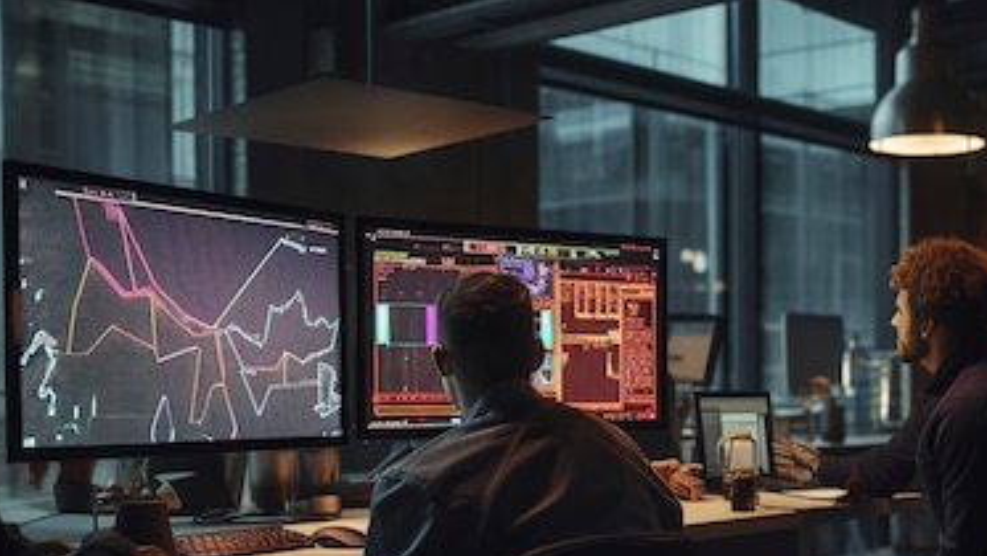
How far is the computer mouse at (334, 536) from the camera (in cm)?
213.5
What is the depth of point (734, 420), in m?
3.03
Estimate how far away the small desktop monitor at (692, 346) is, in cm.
447.3
